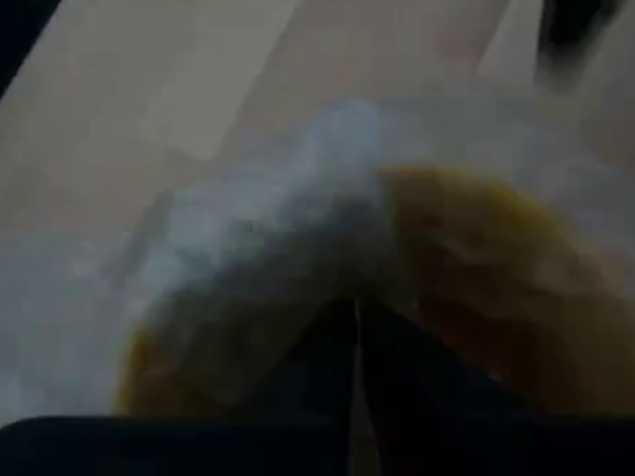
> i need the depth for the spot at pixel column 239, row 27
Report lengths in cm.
Estimated at 19.9 cm.
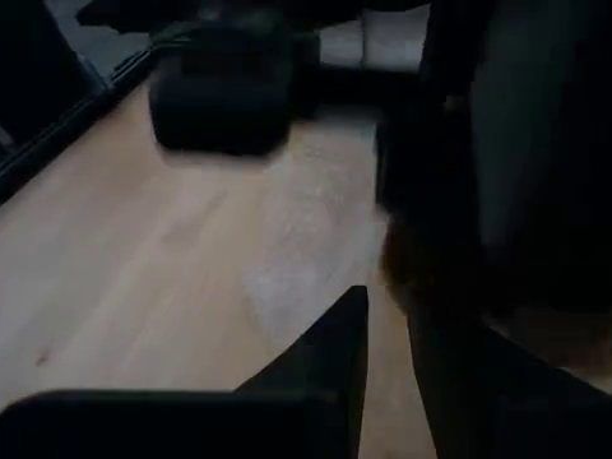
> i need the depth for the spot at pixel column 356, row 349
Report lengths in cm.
Estimated at 7.0 cm.
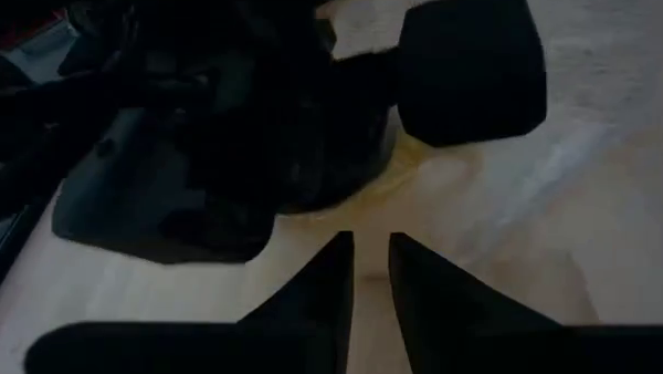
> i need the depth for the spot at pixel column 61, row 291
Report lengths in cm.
Estimated at 36.3 cm.
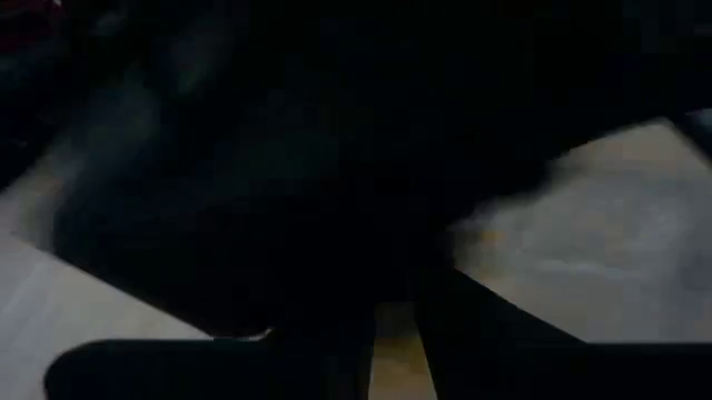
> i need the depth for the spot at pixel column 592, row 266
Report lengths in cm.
Estimated at 21.1 cm.
